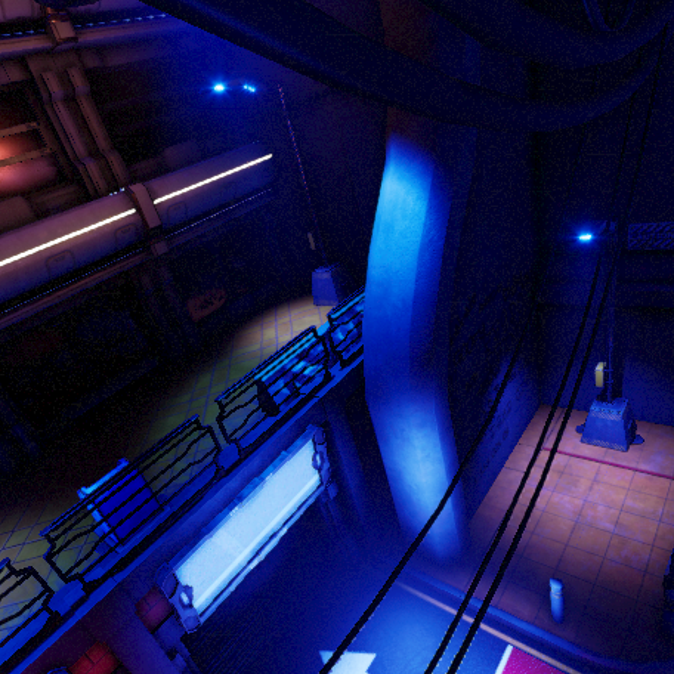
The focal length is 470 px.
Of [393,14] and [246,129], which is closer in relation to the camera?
[393,14]

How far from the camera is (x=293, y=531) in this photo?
33.4 ft

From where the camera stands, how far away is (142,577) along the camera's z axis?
641 cm

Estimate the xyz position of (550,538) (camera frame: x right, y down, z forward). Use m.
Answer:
(4.68, 4.49, 10.46)

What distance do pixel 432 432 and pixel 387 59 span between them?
25.3 feet

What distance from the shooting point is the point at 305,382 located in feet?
29.9

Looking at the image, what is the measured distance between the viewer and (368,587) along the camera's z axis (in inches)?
415

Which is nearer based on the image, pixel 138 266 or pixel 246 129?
pixel 138 266

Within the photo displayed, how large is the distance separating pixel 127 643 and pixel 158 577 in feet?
3.60

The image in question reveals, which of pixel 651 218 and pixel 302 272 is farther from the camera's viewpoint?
pixel 302 272

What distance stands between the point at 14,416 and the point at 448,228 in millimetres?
10099

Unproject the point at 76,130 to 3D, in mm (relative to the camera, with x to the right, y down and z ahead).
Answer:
(-6054, -4719, 10946)

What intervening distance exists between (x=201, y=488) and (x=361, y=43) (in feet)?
23.2

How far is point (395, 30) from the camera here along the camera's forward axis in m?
8.56

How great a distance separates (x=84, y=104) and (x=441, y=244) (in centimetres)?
894

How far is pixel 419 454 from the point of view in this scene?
29.6 ft

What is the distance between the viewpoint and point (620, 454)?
1217 centimetres

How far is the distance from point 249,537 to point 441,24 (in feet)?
29.4

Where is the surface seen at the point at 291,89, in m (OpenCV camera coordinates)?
(-1.25, -6.49, 13.03)

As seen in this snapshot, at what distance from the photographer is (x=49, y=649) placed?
546 cm

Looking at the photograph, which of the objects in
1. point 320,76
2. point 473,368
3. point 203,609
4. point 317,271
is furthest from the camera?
point 317,271

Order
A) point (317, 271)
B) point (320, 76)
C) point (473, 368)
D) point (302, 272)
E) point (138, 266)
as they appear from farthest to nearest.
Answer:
point (302, 272) → point (317, 271) → point (138, 266) → point (473, 368) → point (320, 76)

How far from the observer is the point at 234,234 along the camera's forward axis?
49.8 ft
